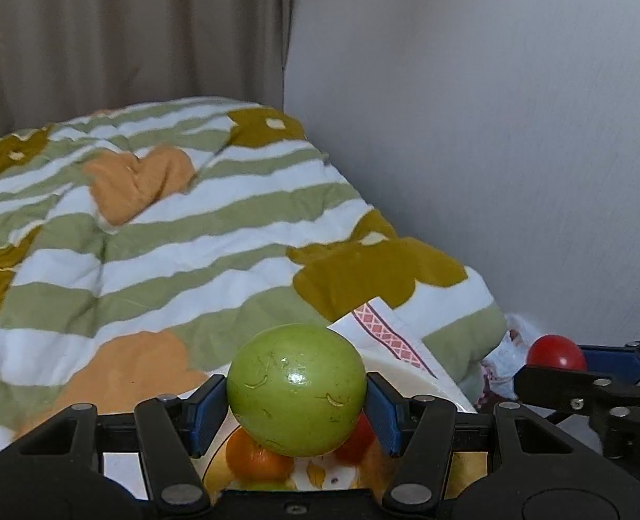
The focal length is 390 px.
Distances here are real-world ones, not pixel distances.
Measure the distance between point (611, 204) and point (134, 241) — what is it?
2.504 feet

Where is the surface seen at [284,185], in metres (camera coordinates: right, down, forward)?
(-0.065, -0.140, 0.720)

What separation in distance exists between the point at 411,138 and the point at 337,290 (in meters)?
0.48

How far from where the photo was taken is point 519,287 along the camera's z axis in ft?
2.20

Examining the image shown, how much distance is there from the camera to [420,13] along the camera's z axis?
65.1 centimetres

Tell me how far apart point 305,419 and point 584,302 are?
626mm

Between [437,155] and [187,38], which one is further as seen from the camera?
[187,38]

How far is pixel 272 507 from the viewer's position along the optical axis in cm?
5.6

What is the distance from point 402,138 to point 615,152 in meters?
0.47

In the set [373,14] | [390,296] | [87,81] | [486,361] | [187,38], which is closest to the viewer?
[390,296]

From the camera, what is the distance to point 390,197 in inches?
36.04

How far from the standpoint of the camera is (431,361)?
28.4cm

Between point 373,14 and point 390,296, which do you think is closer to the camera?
point 390,296

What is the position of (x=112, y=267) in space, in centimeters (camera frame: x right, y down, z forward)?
(-32.3, 0.7, 54.8)

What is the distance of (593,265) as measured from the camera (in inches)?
20.59

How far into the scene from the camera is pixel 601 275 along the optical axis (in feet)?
1.68

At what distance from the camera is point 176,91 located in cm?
113.0

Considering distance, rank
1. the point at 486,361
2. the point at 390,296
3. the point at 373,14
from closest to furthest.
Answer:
1. the point at 390,296
2. the point at 486,361
3. the point at 373,14

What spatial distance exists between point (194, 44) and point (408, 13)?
715 millimetres

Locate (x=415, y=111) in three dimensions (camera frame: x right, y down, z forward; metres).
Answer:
(0.202, -0.313, 0.763)

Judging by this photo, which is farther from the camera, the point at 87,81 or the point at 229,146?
the point at 87,81

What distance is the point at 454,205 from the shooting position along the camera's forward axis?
0.76 m
